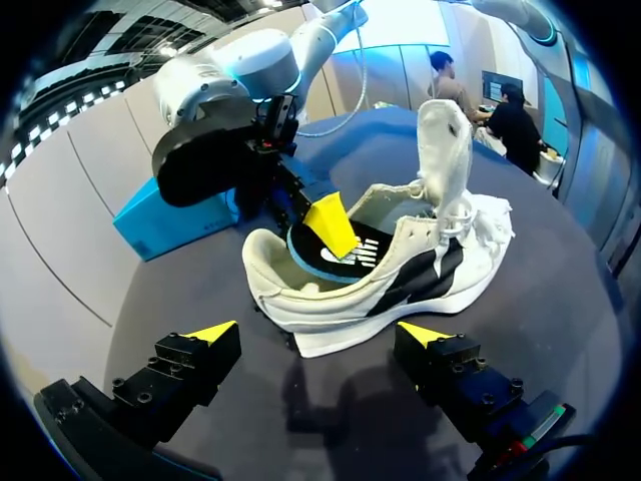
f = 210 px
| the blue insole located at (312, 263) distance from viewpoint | 14.5 centimeters |
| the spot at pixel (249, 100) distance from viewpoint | 15.9 centimeters |
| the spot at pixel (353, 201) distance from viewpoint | 33.9 centimeters |
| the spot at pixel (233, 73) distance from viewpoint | 16.8 centimeters |
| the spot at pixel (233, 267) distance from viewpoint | 30.4 centimeters |
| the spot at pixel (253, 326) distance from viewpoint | 22.5 centimeters |
